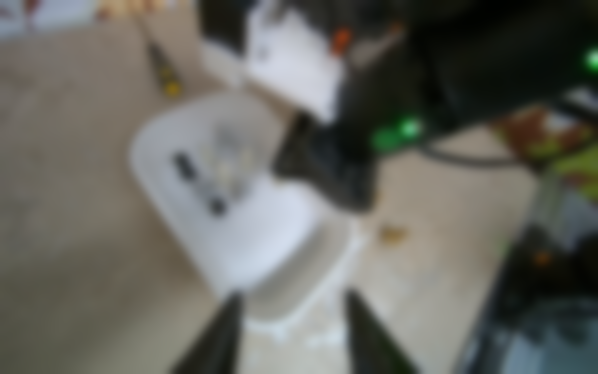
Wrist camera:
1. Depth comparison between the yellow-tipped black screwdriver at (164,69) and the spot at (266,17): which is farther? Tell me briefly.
I'd go with the yellow-tipped black screwdriver at (164,69).
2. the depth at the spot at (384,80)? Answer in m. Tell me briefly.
About 0.105 m from the camera.
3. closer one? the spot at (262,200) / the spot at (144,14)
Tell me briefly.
I'd say the spot at (262,200).
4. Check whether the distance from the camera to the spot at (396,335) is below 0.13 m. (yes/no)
no
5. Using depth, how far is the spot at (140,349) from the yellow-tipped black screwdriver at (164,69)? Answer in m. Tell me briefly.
Roughly 0.327 m.
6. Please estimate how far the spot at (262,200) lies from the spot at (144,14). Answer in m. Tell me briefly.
It comes to 0.396 m.
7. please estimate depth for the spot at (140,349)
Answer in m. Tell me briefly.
The spot at (140,349) sits about 0.204 m away.
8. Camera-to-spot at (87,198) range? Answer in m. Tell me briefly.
The camera is 0.243 m from the spot at (87,198).
